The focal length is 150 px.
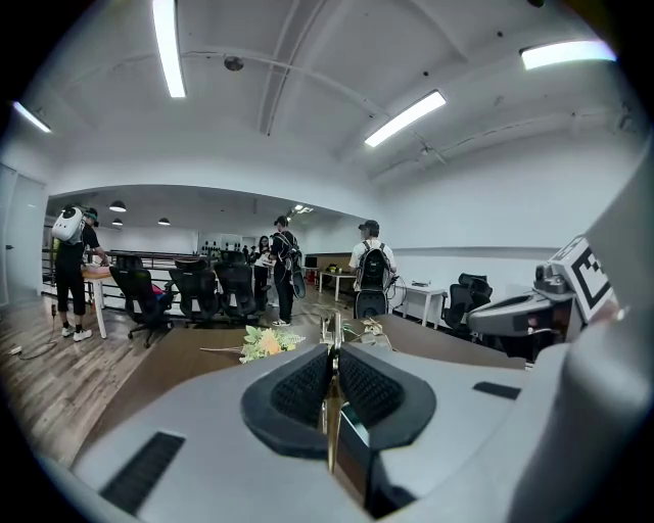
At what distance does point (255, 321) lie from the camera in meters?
2.151

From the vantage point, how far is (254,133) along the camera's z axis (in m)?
2.140

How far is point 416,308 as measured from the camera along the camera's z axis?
9.087ft

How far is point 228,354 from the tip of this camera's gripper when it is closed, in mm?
497

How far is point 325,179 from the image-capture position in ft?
9.276

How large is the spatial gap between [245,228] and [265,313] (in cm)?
270.8

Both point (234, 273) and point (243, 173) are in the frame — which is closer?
point (234, 273)

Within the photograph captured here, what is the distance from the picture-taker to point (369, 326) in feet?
2.015

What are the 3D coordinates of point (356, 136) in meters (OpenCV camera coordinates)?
(0.486, -2.335, 2.319)

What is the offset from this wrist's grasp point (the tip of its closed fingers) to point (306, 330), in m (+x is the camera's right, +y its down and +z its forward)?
(-0.113, 0.247, 0.548)

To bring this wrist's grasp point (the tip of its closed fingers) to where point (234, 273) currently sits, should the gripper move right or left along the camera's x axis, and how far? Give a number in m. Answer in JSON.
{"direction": "left", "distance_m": 1.049}

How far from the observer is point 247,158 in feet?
7.099

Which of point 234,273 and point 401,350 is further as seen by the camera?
point 234,273

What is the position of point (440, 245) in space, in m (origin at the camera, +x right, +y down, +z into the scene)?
(1.877, -0.309, 2.260)

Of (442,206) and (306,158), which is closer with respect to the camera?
(442,206)

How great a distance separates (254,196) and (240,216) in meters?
1.970

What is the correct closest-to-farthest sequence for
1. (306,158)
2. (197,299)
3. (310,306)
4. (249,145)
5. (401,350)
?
(401,350) < (197,299) < (249,145) < (306,158) < (310,306)

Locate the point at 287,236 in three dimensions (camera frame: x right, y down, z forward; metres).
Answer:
(-0.650, -0.428, 2.327)

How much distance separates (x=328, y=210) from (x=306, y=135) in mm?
1555

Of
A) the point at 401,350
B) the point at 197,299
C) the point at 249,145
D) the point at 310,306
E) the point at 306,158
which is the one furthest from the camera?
the point at 310,306

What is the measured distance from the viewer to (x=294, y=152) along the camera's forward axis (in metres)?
2.512

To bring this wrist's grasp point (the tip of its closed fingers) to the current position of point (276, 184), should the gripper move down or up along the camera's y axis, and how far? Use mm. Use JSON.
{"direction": "up", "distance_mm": 1442}

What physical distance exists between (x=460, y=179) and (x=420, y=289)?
195.7 centimetres

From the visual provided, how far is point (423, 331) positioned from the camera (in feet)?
2.262

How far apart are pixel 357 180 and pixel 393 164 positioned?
84.9 cm

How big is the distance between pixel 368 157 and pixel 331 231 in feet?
9.284

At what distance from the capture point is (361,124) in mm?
2006
